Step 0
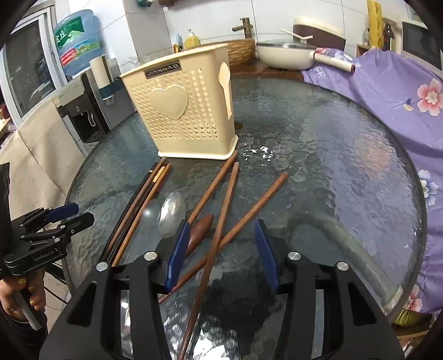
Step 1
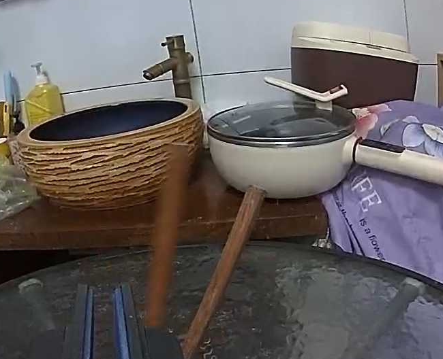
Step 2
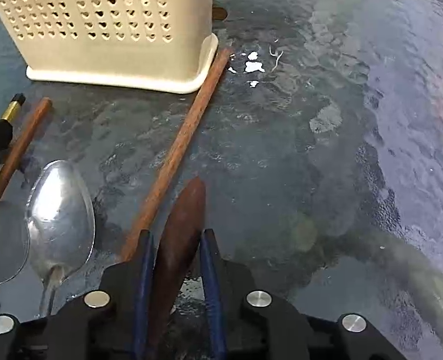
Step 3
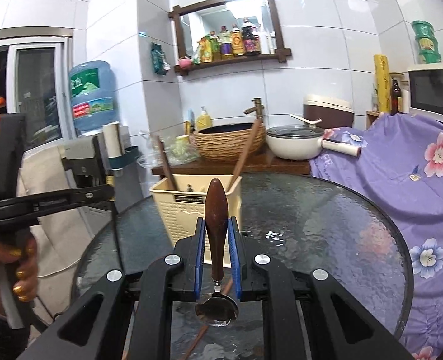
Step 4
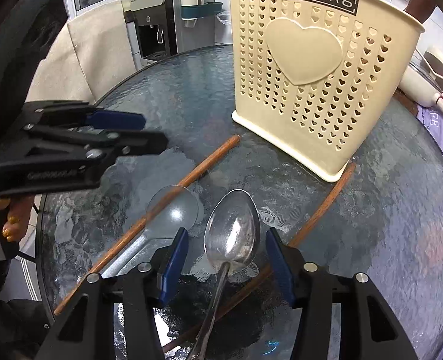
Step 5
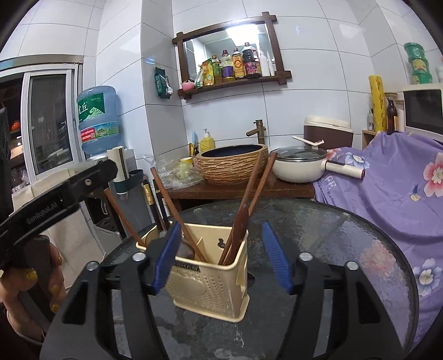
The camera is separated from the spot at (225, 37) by 90.6 cm.
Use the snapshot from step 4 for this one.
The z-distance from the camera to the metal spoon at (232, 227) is 11.2 cm.
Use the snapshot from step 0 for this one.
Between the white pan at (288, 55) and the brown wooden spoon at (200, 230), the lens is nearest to the brown wooden spoon.
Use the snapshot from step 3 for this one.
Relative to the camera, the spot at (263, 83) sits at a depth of 108.3 cm.
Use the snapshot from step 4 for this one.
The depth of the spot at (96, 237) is 12.9 cm.
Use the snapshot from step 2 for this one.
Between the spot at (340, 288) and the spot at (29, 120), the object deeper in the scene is the spot at (29, 120).
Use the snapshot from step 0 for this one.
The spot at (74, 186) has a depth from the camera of 29.1 cm.
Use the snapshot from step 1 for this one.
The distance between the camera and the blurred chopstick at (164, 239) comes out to 14.7 cm.
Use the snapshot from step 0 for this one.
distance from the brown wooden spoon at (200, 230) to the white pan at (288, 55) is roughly 71.5 cm
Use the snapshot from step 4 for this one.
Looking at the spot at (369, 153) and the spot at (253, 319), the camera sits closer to the spot at (253, 319).
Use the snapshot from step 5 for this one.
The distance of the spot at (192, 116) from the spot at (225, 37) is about 65.7 cm.
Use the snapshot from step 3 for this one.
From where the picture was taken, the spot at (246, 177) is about 73.1 cm away.
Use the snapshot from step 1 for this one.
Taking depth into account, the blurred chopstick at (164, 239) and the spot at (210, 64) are 96.9 cm apart.
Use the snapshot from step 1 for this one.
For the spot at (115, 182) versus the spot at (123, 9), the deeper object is the spot at (123, 9).
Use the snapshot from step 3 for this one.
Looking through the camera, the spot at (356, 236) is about 32.9 cm away.
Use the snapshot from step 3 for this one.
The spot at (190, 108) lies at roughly 127.8 cm from the camera.
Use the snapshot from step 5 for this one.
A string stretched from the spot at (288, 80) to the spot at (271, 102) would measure 19.8 cm.
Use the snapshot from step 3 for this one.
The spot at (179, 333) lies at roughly 20.4 cm from the camera.
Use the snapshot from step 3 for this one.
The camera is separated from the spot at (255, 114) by 117.4 cm.
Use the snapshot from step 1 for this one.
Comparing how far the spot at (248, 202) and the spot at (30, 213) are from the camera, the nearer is the spot at (248, 202).
